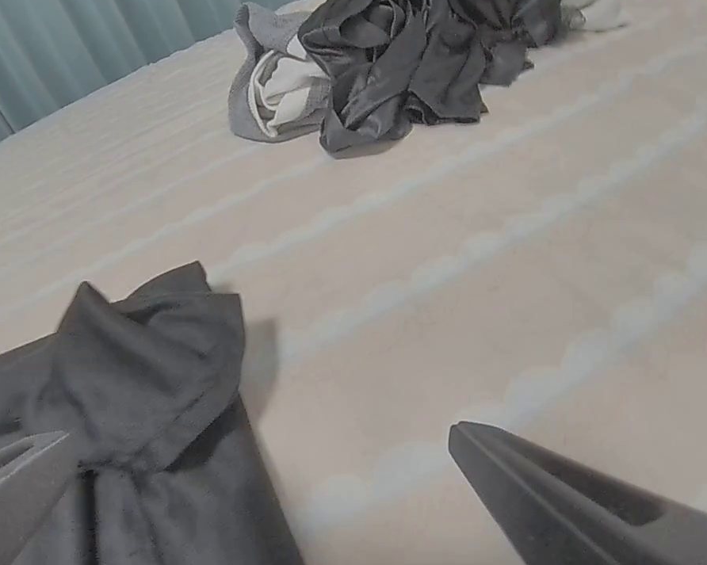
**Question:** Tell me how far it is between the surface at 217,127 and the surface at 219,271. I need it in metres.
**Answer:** 0.247

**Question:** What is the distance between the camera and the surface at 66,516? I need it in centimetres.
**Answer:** 14.2

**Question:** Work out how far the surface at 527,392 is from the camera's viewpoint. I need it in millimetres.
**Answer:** 160

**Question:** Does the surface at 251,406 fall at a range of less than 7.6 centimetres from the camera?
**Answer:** no

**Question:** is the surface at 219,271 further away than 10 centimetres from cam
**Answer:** yes

